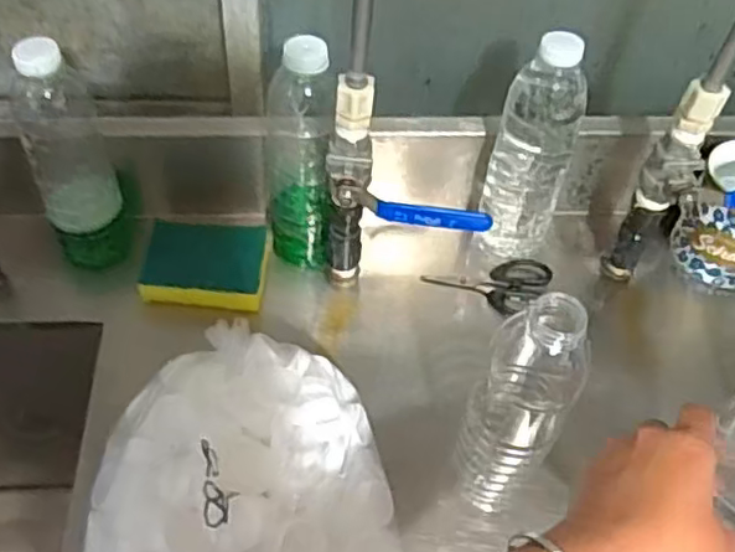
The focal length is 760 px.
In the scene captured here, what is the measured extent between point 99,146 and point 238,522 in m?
0.33

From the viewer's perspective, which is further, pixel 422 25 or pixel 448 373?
pixel 422 25

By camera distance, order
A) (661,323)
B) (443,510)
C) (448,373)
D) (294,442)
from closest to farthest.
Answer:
(294,442), (443,510), (448,373), (661,323)

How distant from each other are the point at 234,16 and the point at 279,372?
321 millimetres

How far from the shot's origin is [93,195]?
2.027 ft

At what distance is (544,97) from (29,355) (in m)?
0.69

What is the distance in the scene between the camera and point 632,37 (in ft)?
2.26

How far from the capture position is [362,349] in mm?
636

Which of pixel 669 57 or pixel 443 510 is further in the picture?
pixel 669 57

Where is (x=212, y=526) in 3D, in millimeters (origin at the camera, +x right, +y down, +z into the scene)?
(-93, 149, 449)

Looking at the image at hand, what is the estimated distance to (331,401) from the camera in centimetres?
51.8

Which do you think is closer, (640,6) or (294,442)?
(294,442)

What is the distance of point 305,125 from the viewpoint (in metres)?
0.60

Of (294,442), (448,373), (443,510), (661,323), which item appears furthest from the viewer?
(661,323)

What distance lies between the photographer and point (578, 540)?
0.36 metres

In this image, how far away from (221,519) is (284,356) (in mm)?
126

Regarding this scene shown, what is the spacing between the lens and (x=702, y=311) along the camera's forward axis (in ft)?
2.28

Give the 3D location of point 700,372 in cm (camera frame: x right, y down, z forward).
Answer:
(27.7, 8.1, 64.7)

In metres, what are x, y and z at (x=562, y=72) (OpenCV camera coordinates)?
(0.142, -0.149, 0.568)

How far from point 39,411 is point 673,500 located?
0.80 meters

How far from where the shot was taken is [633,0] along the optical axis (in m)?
0.66

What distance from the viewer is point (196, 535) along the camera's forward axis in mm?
447

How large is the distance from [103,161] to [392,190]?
0.811 ft
